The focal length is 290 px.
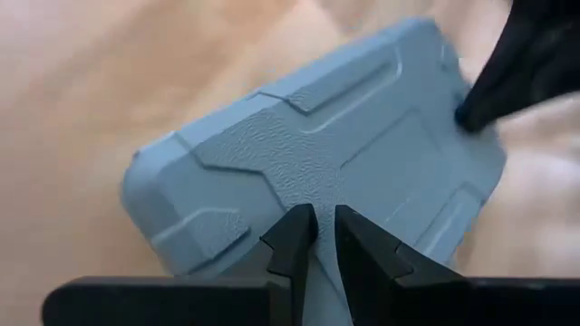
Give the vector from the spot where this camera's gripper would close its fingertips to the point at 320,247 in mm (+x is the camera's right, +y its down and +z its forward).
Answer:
(1, 12, 3)

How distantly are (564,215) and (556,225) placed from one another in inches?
0.71

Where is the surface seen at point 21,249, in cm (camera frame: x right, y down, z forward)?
(-9.1, 2.8, 9.8)

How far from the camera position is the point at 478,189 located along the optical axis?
17.8 centimetres

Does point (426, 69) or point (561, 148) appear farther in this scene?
point (561, 148)

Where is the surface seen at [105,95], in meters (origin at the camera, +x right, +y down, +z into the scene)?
(-0.074, -0.028, 0.116)

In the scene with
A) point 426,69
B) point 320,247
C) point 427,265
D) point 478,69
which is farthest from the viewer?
point 478,69

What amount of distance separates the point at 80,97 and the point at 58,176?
3.1cm

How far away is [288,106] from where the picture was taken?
116mm

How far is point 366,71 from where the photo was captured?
13.9cm

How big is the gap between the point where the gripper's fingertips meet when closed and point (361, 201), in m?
0.028

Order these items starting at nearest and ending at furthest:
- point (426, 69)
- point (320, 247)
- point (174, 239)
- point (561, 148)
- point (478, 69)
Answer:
point (174, 239), point (320, 247), point (426, 69), point (478, 69), point (561, 148)

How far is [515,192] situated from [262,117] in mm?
245

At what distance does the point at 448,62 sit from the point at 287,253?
6.59 inches

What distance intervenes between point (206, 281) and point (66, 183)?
0.331 ft

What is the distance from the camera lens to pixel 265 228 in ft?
0.343

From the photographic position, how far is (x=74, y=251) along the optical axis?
104 millimetres

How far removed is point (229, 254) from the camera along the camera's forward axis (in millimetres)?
97

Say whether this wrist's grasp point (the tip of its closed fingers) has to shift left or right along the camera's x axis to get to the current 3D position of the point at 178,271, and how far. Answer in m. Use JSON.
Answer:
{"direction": "left", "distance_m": 0.045}

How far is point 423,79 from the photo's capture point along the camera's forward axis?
6.38 inches

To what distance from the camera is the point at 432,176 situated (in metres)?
0.157

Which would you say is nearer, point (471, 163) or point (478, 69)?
point (471, 163)

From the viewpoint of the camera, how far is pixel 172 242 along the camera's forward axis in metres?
0.090

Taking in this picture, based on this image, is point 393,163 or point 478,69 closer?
point 393,163

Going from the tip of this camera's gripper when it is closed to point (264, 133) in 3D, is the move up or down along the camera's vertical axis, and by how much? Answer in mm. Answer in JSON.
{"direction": "up", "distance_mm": 31}

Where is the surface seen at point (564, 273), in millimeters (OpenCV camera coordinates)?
(241, 96, 258)

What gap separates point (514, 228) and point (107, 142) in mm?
288
